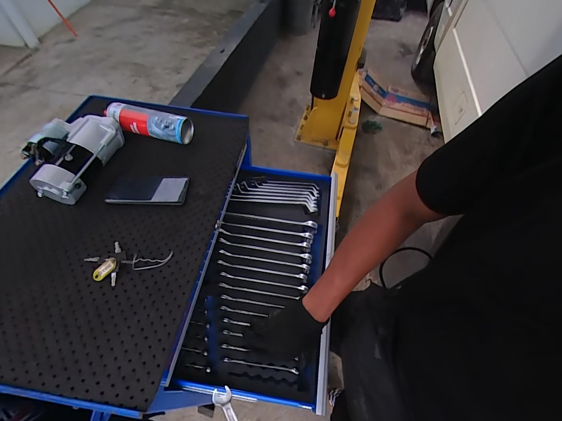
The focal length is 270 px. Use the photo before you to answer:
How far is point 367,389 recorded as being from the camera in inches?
17.16

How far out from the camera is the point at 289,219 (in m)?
0.76

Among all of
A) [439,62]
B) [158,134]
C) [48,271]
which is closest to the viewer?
[48,271]

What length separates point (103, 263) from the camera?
493mm

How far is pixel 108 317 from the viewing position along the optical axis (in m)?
0.45

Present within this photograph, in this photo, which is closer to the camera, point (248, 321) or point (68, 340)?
point (68, 340)

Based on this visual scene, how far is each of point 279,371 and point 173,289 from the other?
0.28 m

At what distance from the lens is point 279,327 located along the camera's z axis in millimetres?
535

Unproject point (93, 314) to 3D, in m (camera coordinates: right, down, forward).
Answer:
(-0.311, 0.173, 0.452)

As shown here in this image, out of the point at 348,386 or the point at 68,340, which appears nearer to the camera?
the point at 68,340

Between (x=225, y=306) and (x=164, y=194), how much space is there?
28.7 cm

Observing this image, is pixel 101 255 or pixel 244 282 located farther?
pixel 244 282

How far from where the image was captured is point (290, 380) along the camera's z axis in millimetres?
560

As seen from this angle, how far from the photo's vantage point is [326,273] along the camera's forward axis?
49.0 cm

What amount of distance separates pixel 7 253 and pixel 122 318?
28.0 cm

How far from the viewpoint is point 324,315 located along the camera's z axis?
1.641 feet

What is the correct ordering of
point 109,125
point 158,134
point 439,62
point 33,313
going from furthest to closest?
point 439,62 > point 158,134 > point 109,125 > point 33,313

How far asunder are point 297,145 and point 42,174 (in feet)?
5.99

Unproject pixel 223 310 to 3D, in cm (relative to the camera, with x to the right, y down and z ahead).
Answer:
(-13.2, 22.9, 62.2)

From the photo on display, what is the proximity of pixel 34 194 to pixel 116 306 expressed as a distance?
1.120ft

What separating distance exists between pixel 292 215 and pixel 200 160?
0.29 m

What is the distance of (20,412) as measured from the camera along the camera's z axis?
461 millimetres

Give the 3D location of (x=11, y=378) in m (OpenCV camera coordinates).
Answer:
(-0.395, 0.246, 0.399)
